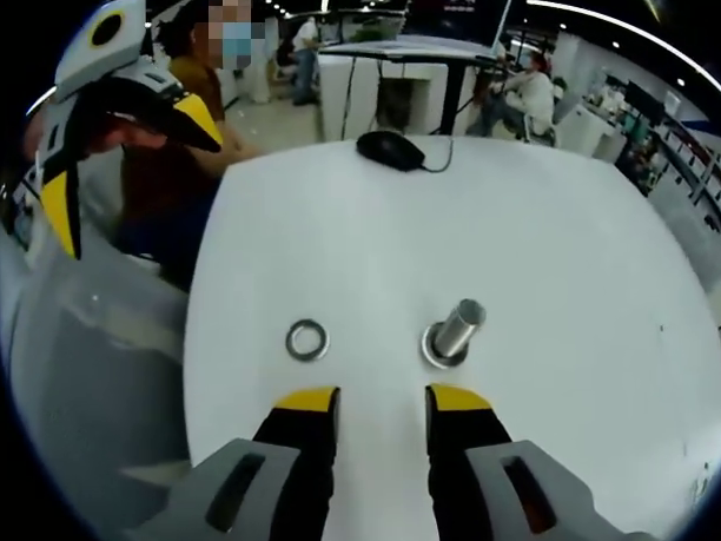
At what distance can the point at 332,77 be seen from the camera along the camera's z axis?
1.490 meters

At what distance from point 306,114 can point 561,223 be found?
3200mm

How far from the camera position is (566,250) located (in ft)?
0.790

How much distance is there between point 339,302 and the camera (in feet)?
0.691

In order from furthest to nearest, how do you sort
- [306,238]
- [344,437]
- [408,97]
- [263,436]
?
[408,97], [306,238], [344,437], [263,436]

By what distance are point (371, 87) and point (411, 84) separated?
1.575 ft

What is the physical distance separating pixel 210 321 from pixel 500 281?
0.281m

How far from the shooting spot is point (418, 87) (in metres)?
1.615

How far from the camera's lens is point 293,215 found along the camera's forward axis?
28.1 cm

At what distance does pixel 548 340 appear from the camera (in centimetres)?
17.6

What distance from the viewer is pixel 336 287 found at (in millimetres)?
220

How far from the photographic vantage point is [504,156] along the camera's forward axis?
0.382m

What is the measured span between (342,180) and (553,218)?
0.307 m

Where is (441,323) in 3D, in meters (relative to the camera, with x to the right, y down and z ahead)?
(0.062, 0.041, 0.184)

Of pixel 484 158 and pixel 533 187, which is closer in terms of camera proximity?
pixel 533 187

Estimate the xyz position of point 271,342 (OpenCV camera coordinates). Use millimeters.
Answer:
(-73, 58, 190)

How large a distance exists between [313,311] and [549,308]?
22.7 cm

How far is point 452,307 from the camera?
20.4 cm

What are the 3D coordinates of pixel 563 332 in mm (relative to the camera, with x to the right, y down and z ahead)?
(196, 60, 178)

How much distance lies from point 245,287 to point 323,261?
81 mm

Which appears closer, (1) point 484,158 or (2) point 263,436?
(2) point 263,436

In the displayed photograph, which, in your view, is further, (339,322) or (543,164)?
(543,164)

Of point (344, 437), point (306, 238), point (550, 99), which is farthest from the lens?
point (550, 99)
